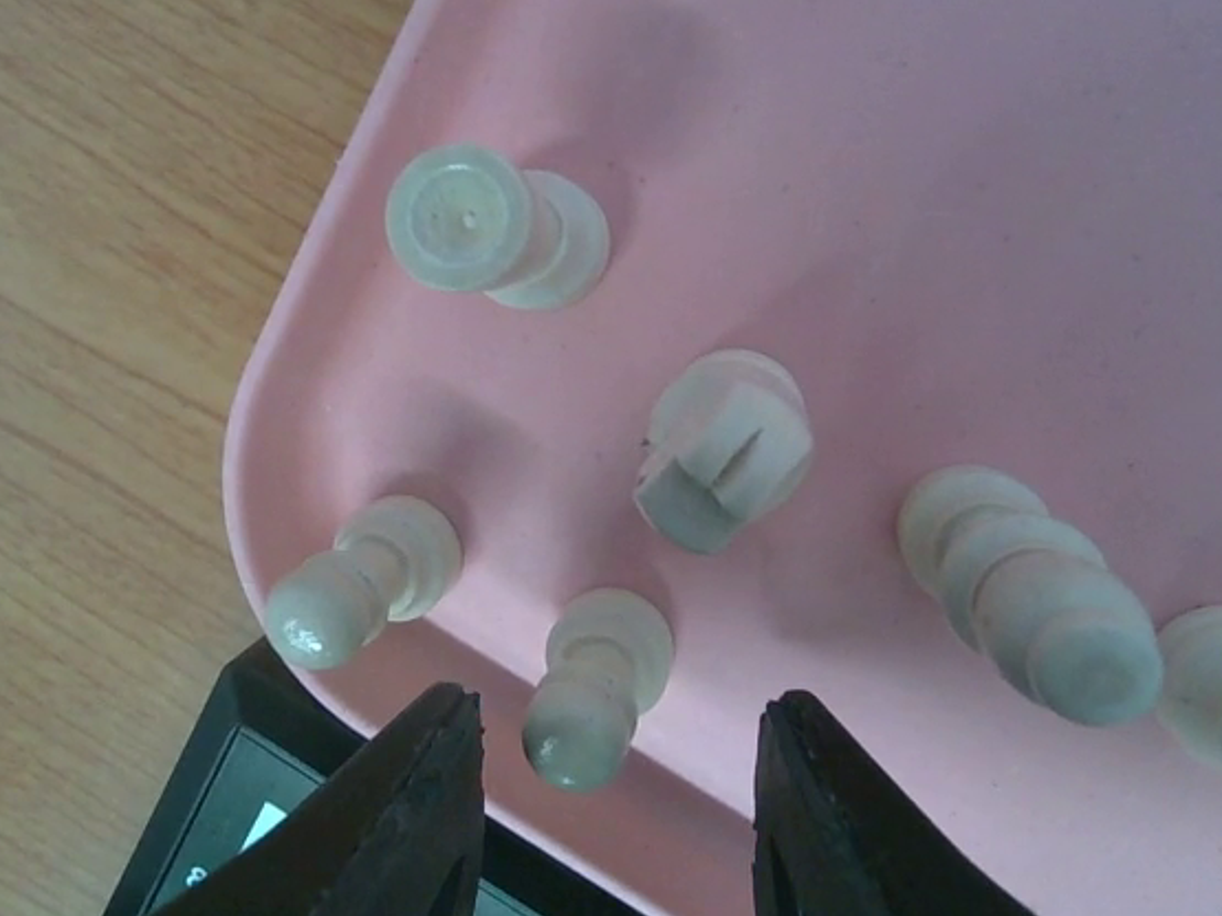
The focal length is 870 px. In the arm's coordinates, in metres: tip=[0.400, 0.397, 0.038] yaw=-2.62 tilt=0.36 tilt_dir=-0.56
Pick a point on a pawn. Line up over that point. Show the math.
Pawn: at (608, 646)
Spot straight below the gripper: (627, 736)
Offset right in the image ≈ -0.004 m
Offset up in the image ≈ 0.007 m
Image right, in the arm's axes = (cos(yaw), sin(yaw)) = (cos(-2.62), sin(-2.62)) = (-0.867, -0.498)
Image up, in the arm's axes = (-sin(yaw), cos(yaw)) = (0.498, -0.867)
Move = offset right × image right + offset up × image up = -0.004 × (-0.867, -0.498) + 0.007 × (0.498, -0.867) = (0.007, -0.004) m
Target = tip + move = (0.400, 0.397) + (0.007, -0.004) = (0.407, 0.393) m
Length of the move = √(0.007² + (-0.004)²) = 0.008 m
Already lined up (within 0.02 m)? 0.008 < 0.02, so yes
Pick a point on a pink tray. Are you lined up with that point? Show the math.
Pink tray: at (972, 161)
Spot straight below the gripper: (627, 736)
Offset right in the image ≈ 0.036 m
Offset up in the image ≈ 0.064 m
Image right, in the arm's axes = (cos(yaw), sin(yaw)) = (cos(-2.62), sin(-2.62)) = (-0.867, -0.498)
Image up, in the arm's axes = (-sin(yaw), cos(yaw)) = (0.498, -0.867)
Move = offset right × image right + offset up × image up = 0.036 × (-0.867, -0.498) + 0.064 × (0.498, -0.867) = (0.001, -0.073) m
Target = tip + move = (0.400, 0.397) + (0.001, -0.073) = (0.401, 0.324) m
Length of the move = √(0.001² + (-0.073)²) = 0.073 m
Lined up (within 0.02 m)? 0.073 ≥ 0.02, so no
